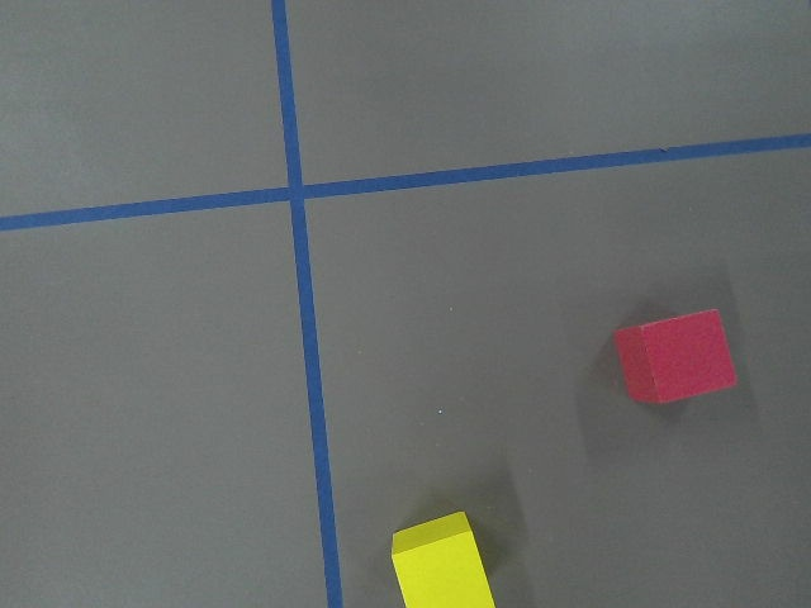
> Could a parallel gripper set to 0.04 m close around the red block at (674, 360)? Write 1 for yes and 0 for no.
0
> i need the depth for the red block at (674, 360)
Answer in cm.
Roughly 36.3 cm from the viewpoint.
